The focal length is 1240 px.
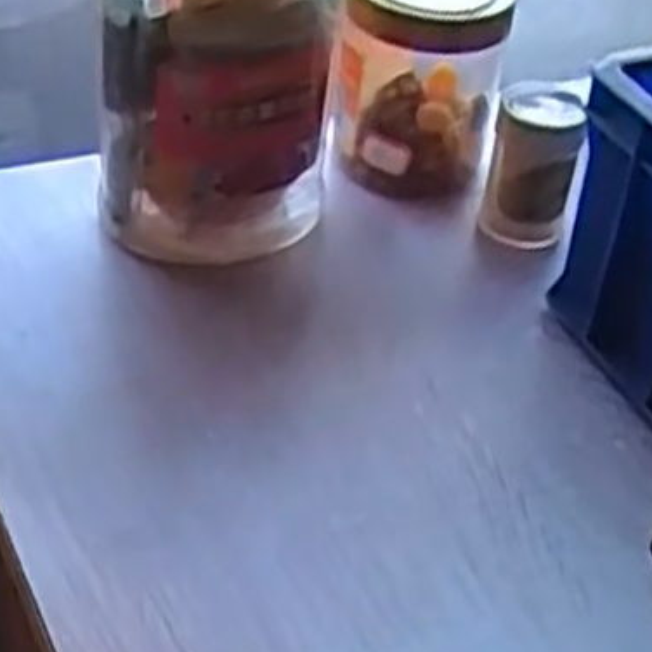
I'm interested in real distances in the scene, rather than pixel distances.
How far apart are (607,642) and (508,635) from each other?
0.126ft

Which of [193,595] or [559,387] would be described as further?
[559,387]

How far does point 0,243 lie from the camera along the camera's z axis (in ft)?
2.04

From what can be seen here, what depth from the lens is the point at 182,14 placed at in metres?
0.56

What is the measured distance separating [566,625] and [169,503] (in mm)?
169

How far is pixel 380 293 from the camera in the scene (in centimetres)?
64.2

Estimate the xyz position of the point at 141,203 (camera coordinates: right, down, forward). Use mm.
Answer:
(-91, -59, 622)

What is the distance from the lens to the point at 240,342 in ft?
1.96

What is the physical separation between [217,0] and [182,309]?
0.15 metres

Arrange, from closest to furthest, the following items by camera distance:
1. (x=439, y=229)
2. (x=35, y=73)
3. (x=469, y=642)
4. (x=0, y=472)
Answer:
(x=469, y=642), (x=0, y=472), (x=439, y=229), (x=35, y=73)

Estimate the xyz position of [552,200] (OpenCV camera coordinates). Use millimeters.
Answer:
(117, -64, 653)

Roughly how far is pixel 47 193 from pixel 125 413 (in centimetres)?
14.4

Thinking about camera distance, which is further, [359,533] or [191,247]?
[191,247]

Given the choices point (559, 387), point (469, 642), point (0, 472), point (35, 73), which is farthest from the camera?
point (35, 73)

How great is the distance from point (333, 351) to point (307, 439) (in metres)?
0.06

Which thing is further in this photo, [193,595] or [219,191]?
[219,191]

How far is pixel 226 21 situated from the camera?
1.813 feet

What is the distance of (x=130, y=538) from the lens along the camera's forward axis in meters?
0.49

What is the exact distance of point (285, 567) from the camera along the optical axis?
47.8 cm

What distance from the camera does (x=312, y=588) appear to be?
469 millimetres

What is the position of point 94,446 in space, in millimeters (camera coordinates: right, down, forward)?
(-102, 53, 547)

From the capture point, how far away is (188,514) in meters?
0.51

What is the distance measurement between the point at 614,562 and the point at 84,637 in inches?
8.26
